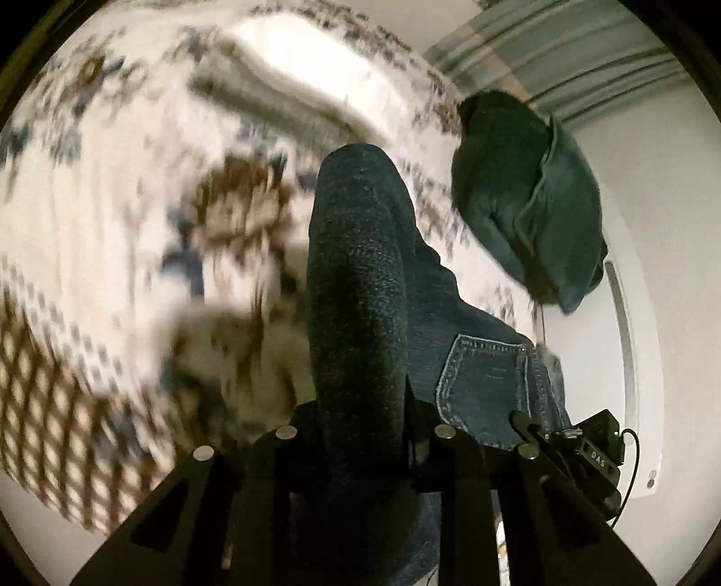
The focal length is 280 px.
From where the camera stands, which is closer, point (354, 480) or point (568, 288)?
point (354, 480)

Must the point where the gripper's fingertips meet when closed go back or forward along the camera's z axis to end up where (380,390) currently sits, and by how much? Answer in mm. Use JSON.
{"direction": "back", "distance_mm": 38}

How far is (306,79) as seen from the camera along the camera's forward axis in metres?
0.270

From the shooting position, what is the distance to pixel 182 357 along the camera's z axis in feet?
0.713

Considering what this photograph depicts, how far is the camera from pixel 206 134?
0.895 ft

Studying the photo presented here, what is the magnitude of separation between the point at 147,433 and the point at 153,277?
0.152m

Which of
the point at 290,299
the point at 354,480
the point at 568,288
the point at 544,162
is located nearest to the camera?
the point at 354,480

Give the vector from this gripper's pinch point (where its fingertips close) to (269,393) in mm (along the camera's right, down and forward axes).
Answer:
(-98, 59, 133)

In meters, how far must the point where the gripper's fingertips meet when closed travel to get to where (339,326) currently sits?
0.040

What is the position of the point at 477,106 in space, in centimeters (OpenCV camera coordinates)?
(38.7, -66.5, 69.4)

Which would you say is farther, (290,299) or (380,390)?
(290,299)

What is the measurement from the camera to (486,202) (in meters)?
0.572

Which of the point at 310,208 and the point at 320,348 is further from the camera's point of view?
the point at 310,208

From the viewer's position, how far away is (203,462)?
6.2 cm

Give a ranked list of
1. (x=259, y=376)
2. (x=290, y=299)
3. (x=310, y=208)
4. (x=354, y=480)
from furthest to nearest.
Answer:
(x=310, y=208)
(x=290, y=299)
(x=259, y=376)
(x=354, y=480)

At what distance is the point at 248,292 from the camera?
278 mm

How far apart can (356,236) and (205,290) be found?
207mm

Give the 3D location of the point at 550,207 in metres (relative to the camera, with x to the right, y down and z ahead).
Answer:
(0.496, -0.255, 0.572)

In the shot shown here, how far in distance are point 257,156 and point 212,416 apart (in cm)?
32.5

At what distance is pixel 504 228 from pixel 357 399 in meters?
0.662

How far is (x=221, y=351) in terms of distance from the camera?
244mm

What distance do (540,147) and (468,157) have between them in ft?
0.940

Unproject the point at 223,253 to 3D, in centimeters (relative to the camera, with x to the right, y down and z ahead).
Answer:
(-15.2, -5.5, 26.8)

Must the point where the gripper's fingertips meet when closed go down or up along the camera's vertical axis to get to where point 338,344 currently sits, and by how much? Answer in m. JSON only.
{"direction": "up", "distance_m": 0.020}

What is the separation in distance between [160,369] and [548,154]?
0.989 m

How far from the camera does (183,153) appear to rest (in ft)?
0.819

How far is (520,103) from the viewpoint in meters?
0.688
